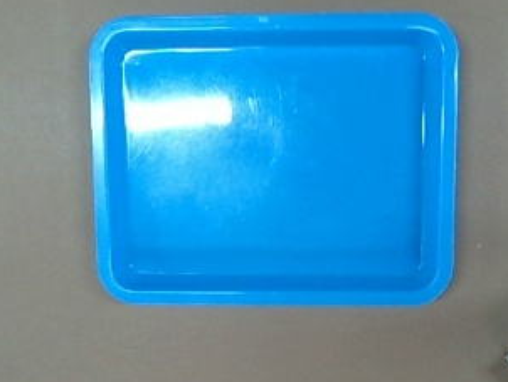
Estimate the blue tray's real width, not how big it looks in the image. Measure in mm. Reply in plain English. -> Maybe 330 mm.
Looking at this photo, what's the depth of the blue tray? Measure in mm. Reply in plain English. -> 621 mm from the camera.
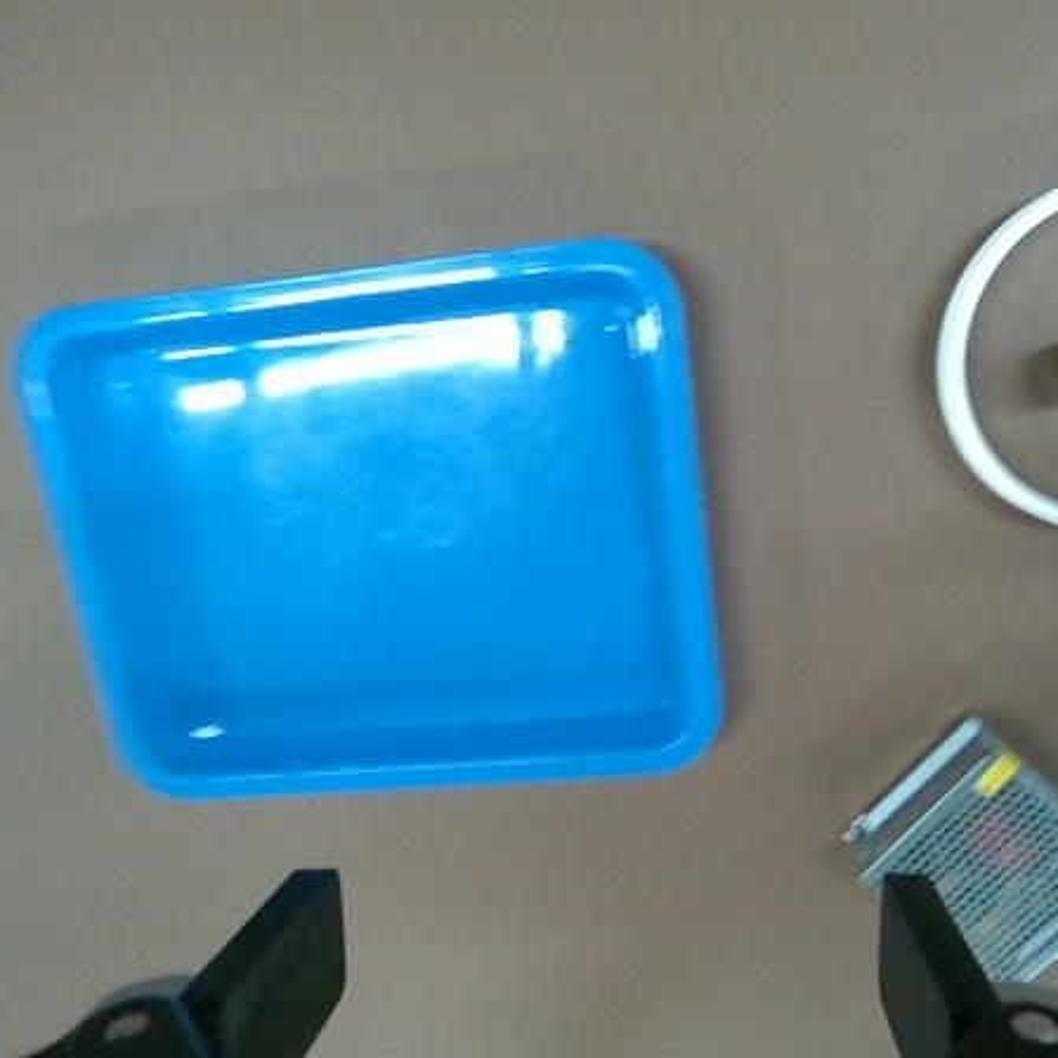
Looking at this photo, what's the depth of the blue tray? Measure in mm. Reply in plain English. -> 480 mm from the camera.
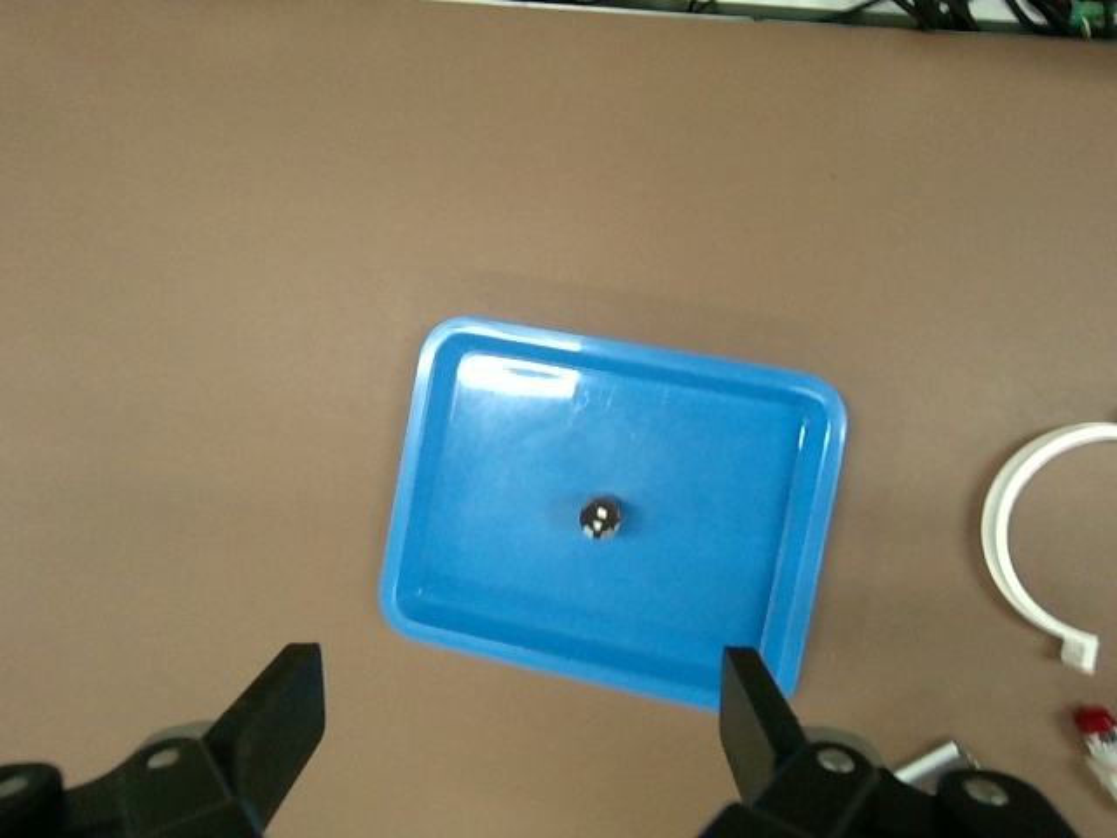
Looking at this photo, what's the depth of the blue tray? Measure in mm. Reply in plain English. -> 537 mm from the camera.
